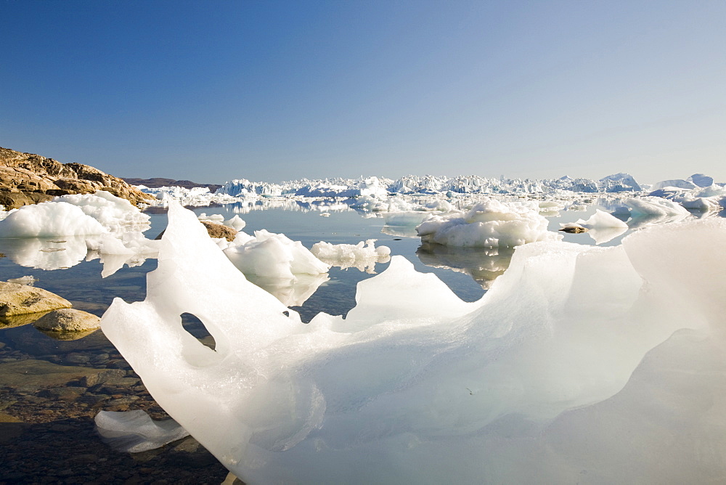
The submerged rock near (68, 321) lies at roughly 3.41 m from the camera.
